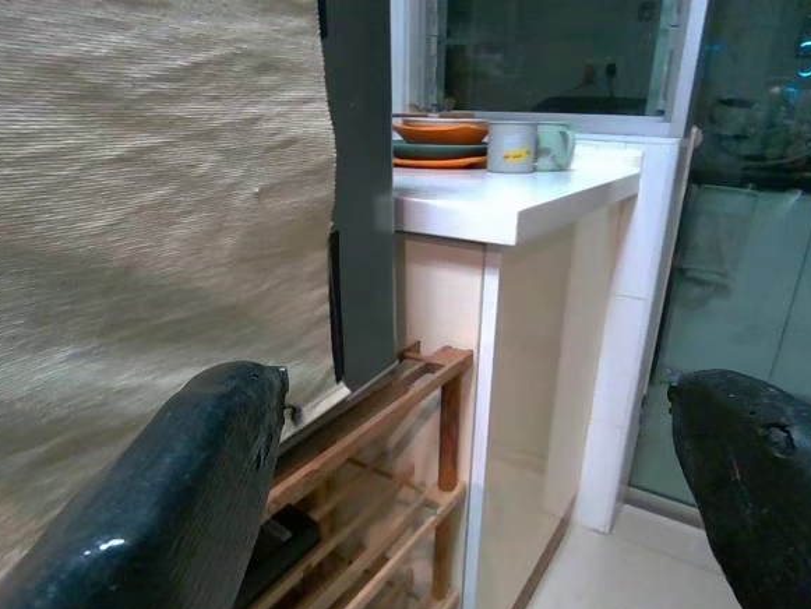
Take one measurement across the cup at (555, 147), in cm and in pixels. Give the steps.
Real size ≈ 6.3 cm
Opposite edges: (537, 146), (574, 149)
Apparent size = sqrt((574 - 537)^2 + (149 - 146)^2) = 37 px
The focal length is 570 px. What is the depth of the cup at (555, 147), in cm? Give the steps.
Distance from the camera = focal length * real size / apparent size = 570 * 6.3 / 37 = 97.1 cm
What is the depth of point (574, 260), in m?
0.810
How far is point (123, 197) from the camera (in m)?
0.274
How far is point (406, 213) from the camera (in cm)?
60.8
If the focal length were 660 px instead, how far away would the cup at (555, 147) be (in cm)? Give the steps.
Distance from the camera = focal length * real size / apparent size = 660 * 6.3 / 37 = 112.4 cm
